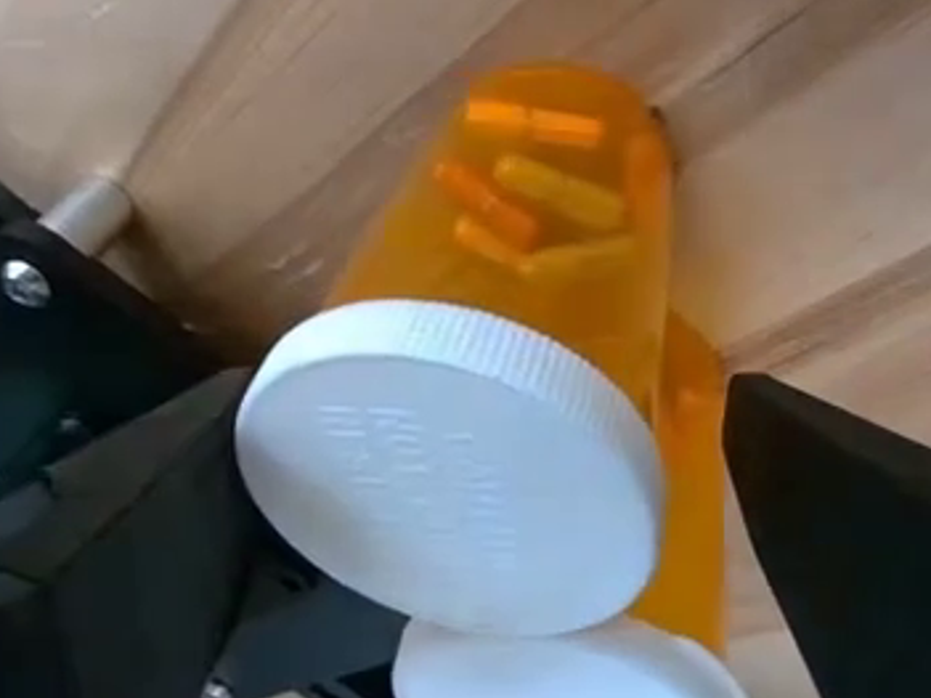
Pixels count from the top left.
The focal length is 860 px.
the orange medicine bottle @ (454, 460) separation from fingertips: 2.5 cm
